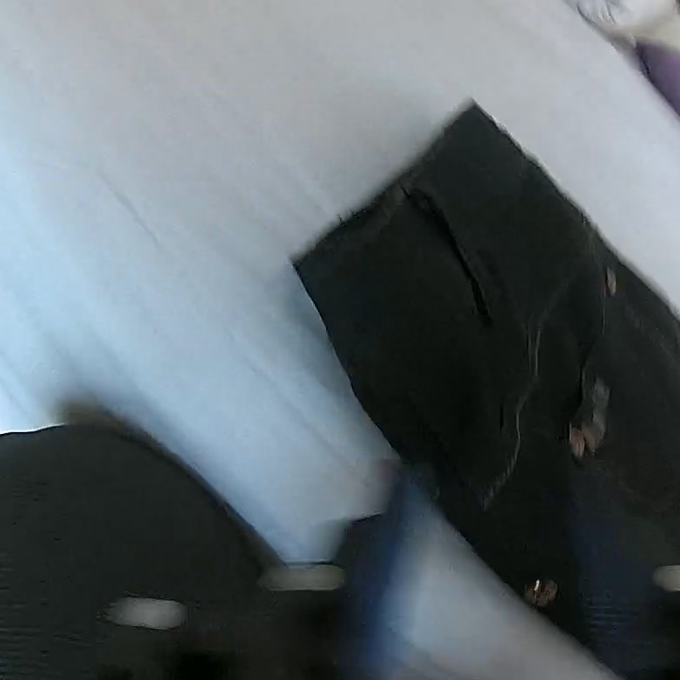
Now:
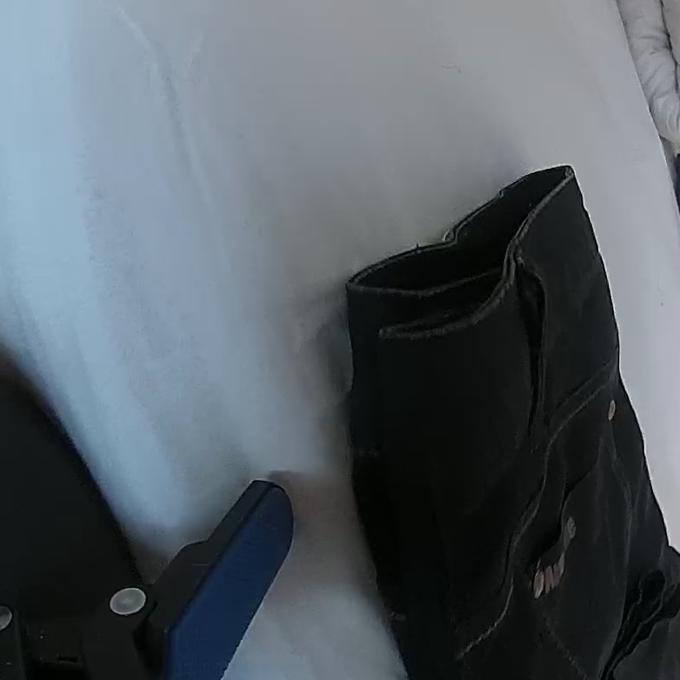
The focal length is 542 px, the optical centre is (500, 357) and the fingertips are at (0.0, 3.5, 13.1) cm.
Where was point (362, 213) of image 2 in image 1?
[284, 208]
